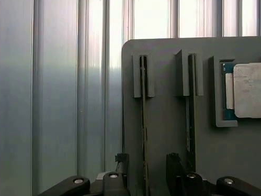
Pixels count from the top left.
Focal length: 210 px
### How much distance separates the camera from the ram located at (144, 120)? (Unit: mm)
The photo places the ram located at (144, 120) at a depth of 159 millimeters.

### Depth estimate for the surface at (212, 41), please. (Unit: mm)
Seen from the camera, the surface at (212, 41) lies at a depth of 174 millimeters.

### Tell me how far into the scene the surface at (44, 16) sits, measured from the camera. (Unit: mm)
The surface at (44, 16) appears at a camera distance of 183 millimeters.

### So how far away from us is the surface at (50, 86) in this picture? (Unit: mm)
The surface at (50, 86) appears at a camera distance of 182 millimeters.

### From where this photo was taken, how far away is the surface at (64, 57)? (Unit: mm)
In this image, the depth of the surface at (64, 57) is roughly 182 millimeters.

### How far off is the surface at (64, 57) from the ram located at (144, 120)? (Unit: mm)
The 3D distance between the ram located at (144, 120) and the surface at (64, 57) comes to 90 millimeters.

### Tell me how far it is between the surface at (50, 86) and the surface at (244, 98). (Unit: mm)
distance from the surface at (50, 86) to the surface at (244, 98) is roughly 162 millimeters

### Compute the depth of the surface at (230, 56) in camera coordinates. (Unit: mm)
The surface at (230, 56) appears at a camera distance of 172 millimeters.

